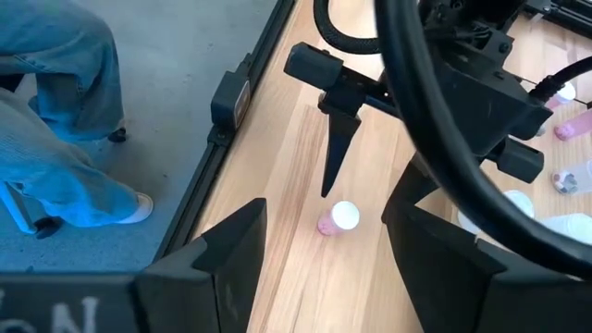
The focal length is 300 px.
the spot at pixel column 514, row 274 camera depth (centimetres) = 6.0
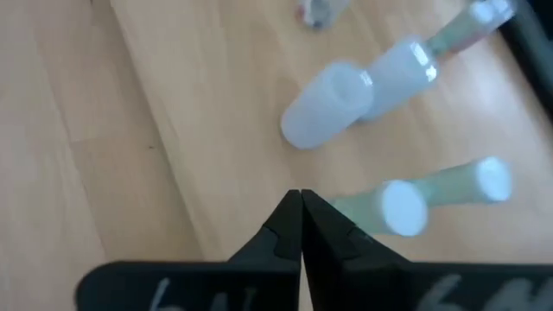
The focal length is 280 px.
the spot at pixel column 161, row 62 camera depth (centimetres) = 18.1
